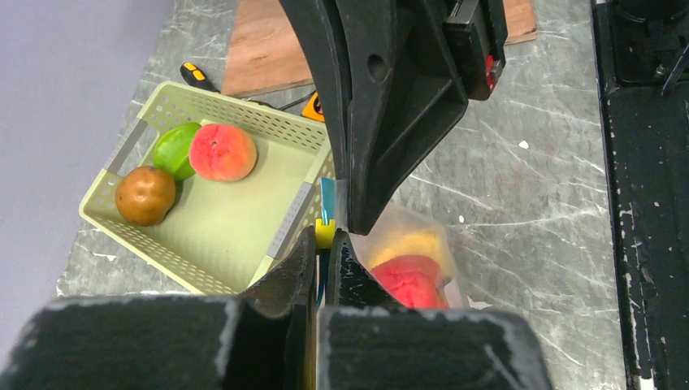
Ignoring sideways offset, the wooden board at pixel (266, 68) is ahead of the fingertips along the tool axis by 39.9cm.
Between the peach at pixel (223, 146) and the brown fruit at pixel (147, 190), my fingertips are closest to the peach.
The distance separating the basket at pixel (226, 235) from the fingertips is 33.8cm.
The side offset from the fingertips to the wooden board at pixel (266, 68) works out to 11.3cm to the left.
